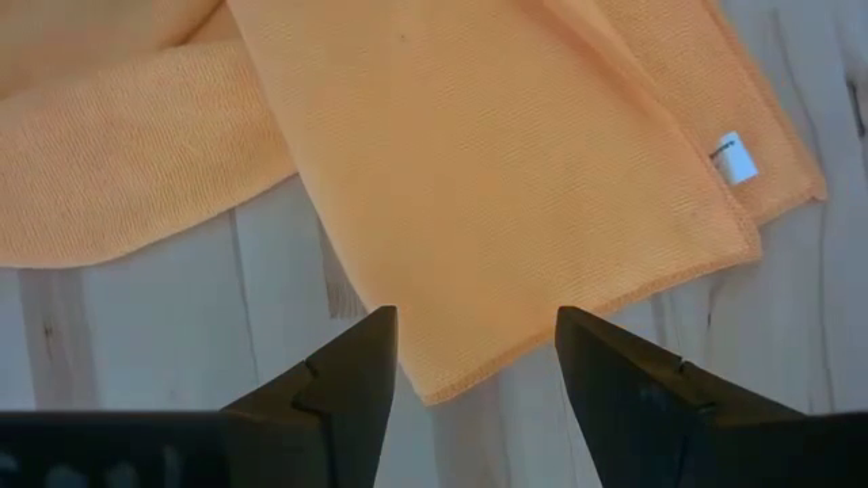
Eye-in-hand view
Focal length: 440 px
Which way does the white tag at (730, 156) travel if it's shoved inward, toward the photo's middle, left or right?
left
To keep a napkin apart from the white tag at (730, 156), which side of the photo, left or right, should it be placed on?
left
